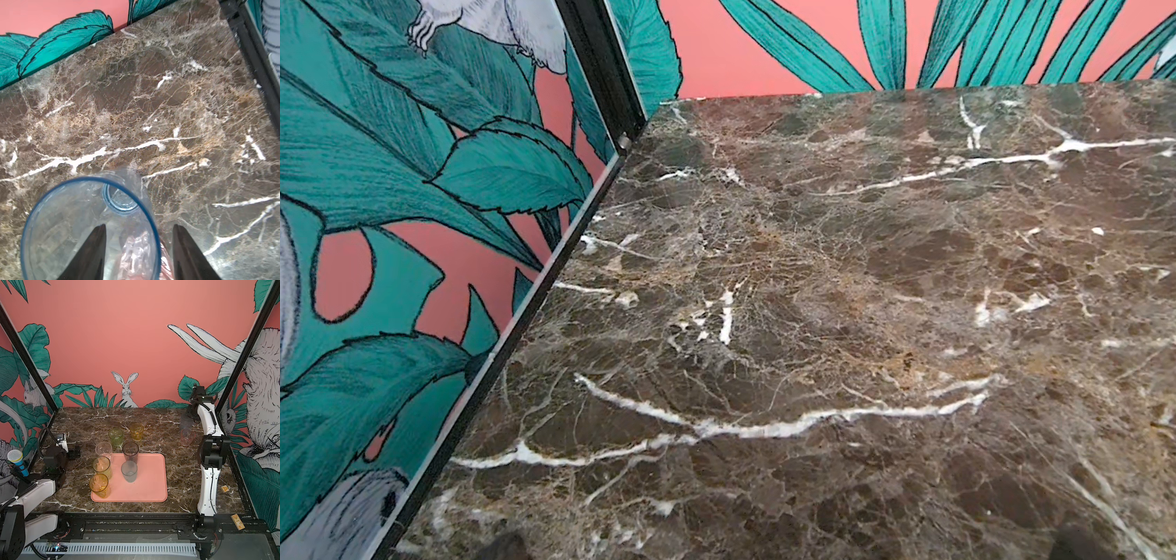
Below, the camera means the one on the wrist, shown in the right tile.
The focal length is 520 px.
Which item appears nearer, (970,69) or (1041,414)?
(1041,414)

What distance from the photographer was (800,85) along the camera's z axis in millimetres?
484

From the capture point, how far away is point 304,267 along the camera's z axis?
0.291m

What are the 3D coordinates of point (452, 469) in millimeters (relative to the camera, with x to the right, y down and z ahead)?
(-144, 93, 301)

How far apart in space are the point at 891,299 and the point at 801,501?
0.402 ft

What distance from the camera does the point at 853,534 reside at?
0.229 meters

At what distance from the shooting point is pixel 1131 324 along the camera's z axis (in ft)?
0.845

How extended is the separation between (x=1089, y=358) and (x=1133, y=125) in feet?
0.691

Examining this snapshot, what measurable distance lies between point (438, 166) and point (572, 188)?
147mm

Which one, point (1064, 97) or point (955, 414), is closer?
point (955, 414)

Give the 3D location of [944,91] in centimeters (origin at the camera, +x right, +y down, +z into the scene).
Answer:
(18.8, -15.2, 43.1)

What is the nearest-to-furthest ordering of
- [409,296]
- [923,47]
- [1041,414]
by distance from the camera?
1. [1041,414]
2. [409,296]
3. [923,47]

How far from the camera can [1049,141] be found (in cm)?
36.2

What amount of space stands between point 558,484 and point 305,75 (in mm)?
231

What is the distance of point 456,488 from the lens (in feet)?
0.959

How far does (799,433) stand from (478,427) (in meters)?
0.180

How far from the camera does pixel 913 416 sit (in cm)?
25.5

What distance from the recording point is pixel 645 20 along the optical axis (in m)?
0.485

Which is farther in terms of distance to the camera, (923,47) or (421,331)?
(923,47)

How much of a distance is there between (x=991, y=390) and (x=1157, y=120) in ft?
0.865

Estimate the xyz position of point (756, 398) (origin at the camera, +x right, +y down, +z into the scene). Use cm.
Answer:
(1.7, 5.9, 28.4)

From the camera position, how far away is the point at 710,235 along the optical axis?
14.89 inches

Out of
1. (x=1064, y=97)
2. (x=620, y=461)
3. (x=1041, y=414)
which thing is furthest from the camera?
(x=1064, y=97)
